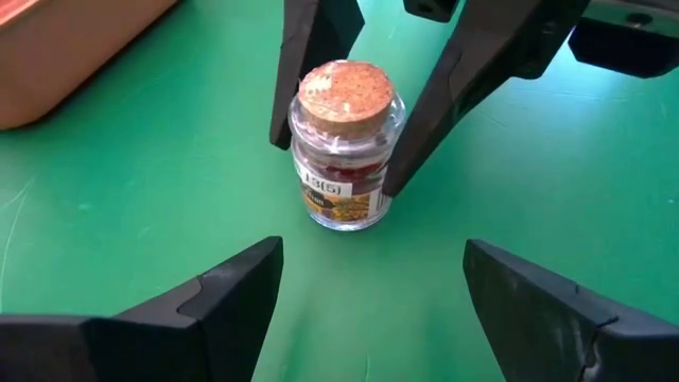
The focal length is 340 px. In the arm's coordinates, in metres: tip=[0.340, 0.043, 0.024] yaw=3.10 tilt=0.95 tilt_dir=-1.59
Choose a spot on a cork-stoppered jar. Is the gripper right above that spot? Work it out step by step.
Cork-stoppered jar: at (344, 149)
Going straight down, the gripper lands at: (371, 288)
Error right in the picture ≈ -0.009 m
Error up in the picture ≈ 0.022 m
Picture right, in the arm's axes = (cos(yaw), sin(yaw)) = (cos(3.10), sin(3.10)) = (-0.999, 0.042)
Picture up, in the arm's axes = (-sin(yaw), cos(yaw)) = (-0.042, -0.999)
Move = error right · picture right + error up · picture up = -0.009 · (-0.999, 0.042) + 0.022 · (-0.042, -0.999) = (0.008, -0.022) m
New position = tip + move = (0.340, 0.043) + (0.008, -0.022) = (0.348, 0.021) m
Distance to move = √(0.008² + (-0.022)²) = 0.023 m
Lined up (within 0.02 m)? 0.023 ≥ 0.02, so no
